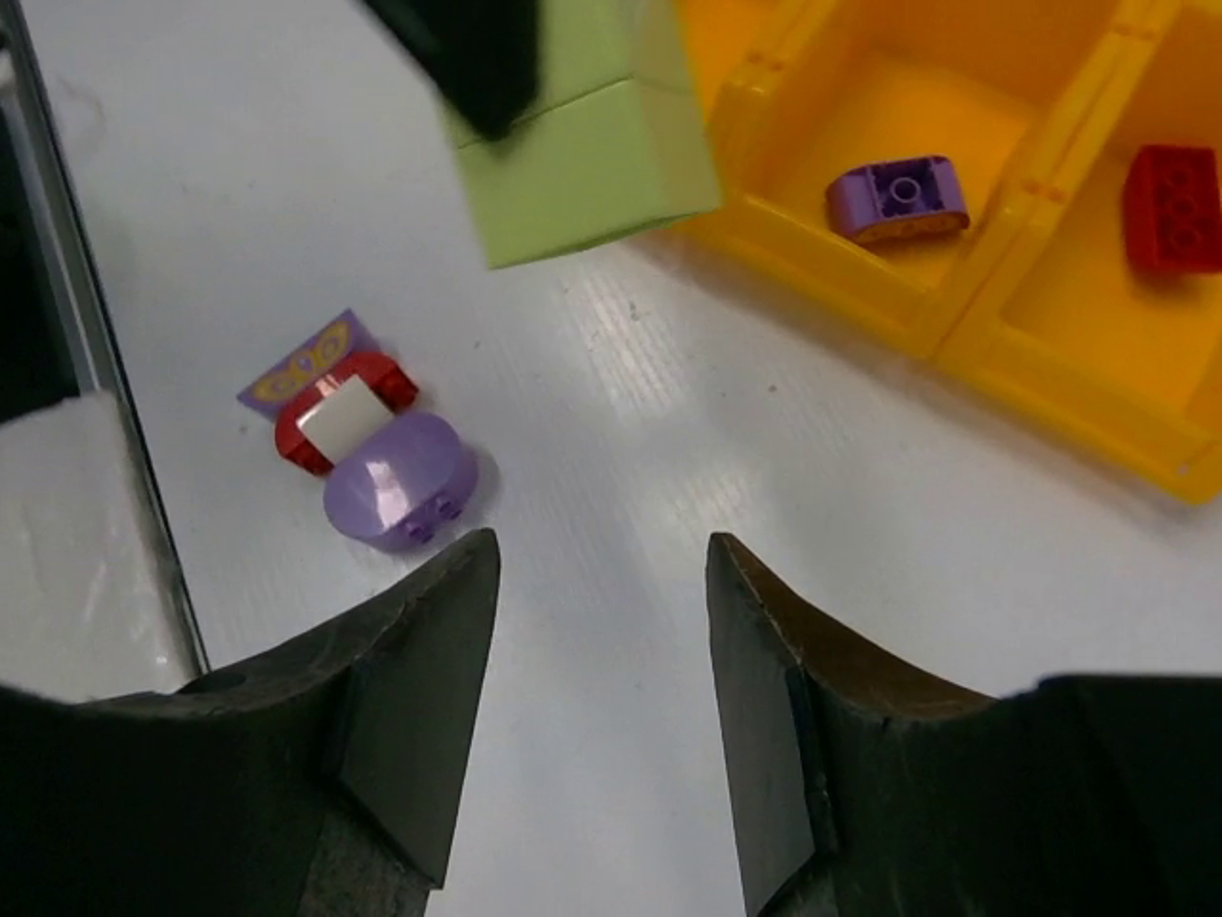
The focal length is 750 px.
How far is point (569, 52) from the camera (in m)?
0.10
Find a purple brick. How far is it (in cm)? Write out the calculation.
Location: (902, 199)
Edges: (830, 208), (960, 191)
Apparent size = sqrt((960 - 830)^2 + (208 - 191)^2) = 131 px
Physical size ≈ 5.9 cm
Distance from the camera = focal length * physical size / apparent size = 750 * 5.9 / 131 = 33.8 cm
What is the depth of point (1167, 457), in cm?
29.4
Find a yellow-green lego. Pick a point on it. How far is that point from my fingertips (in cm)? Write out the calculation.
Where the fingertips would meet: at (599, 548), depth ≈ 14.9 cm
Yellow-green lego: at (604, 161), depth ≈ 10.7 cm
Ahead = object depth - fingertip depth = 10.7 - 14.9 = -4.2 cm
Right of the fingertips ≈ 0.2 cm
Down from the fingertips ≈ -6.0 cm
Total distance = sqrt(ahead^2 + right^2 + down^2) = sqrt((-4.2)^2 + 0.2^2 + (-6.0)^2) = 7.3 cm
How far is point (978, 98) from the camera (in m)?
0.38
